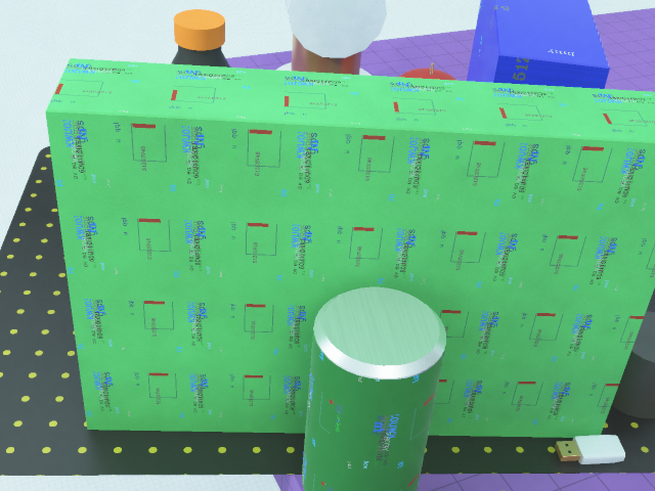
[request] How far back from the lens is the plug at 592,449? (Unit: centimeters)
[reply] 53.8 centimetres
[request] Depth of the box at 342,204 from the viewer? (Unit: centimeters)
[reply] 44.4 centimetres
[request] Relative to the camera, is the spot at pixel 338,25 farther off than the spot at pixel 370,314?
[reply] yes
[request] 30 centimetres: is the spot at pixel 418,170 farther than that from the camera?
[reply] yes
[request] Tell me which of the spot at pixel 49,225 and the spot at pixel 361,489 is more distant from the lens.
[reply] the spot at pixel 49,225
